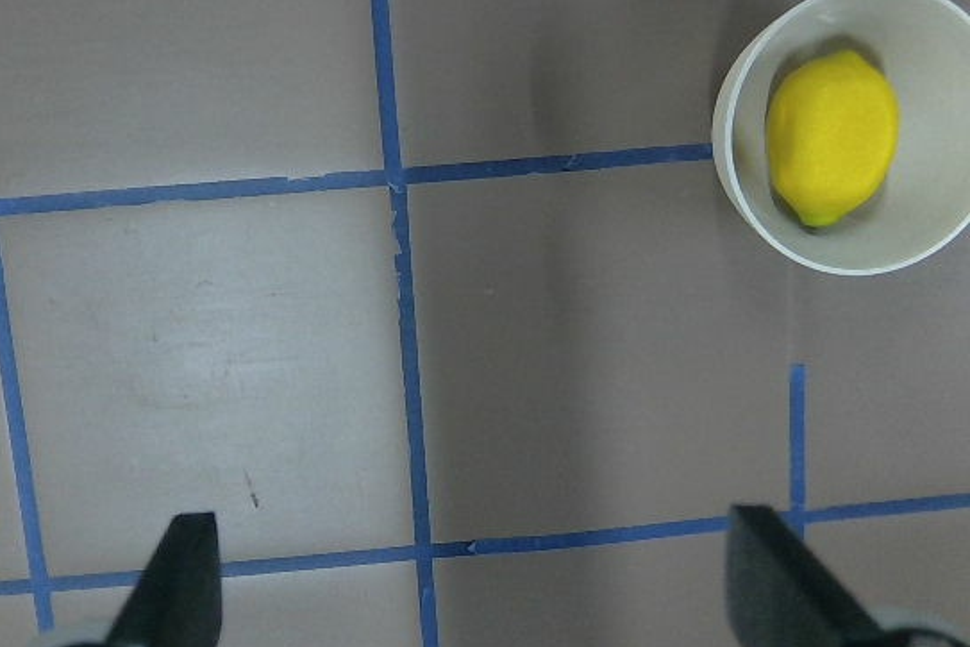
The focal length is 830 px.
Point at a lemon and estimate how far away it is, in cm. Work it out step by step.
Location: (831, 138)
Edges: (832, 54), (832, 224)
Apparent size = 224 - 54 = 170 px
Actual size ≈ 9.3 cm
Depth = focal length · actual size / apparent size = 830 · 9.3 / 170 = 45.4 cm
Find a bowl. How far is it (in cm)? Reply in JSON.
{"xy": [756, 179], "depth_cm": 49.5}
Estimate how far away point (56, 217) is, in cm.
48.4
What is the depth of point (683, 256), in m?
0.50
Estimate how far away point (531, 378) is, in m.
0.51
